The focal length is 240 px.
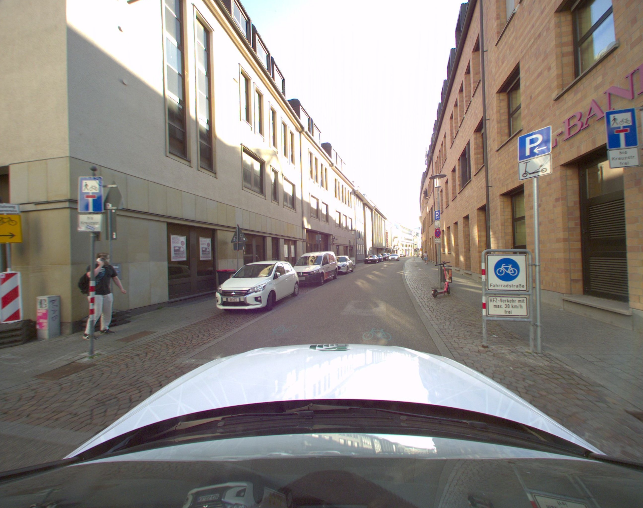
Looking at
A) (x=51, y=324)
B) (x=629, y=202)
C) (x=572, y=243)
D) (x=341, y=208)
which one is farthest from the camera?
(x=341, y=208)

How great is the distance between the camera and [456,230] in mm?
17359

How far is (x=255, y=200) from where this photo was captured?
13069mm

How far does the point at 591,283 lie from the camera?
5.58 meters

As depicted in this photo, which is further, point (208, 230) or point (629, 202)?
point (208, 230)

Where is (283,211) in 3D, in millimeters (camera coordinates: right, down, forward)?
(-2935, -2817, 16575)

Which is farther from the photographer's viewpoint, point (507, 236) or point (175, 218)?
point (507, 236)

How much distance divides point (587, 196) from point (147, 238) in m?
11.8

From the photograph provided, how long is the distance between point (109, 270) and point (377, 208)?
184 feet

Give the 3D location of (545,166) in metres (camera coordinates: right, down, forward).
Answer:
(3.42, -1.33, 3.75)

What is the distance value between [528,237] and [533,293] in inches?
65.2

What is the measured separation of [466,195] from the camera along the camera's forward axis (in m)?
13.6

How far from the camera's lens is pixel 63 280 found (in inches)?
217

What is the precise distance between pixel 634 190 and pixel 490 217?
5.91 metres

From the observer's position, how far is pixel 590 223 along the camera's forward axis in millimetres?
5604

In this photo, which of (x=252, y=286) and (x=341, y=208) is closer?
(x=252, y=286)

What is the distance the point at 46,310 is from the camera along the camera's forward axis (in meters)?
5.37

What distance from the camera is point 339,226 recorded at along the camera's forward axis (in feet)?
103

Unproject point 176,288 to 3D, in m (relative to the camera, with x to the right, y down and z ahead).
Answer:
(-5.15, 1.23, 8.28)

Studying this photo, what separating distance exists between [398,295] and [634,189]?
591 centimetres

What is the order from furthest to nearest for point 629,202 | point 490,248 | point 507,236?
point 490,248, point 507,236, point 629,202

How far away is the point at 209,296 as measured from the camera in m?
9.58

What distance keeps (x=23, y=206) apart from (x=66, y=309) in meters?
2.48
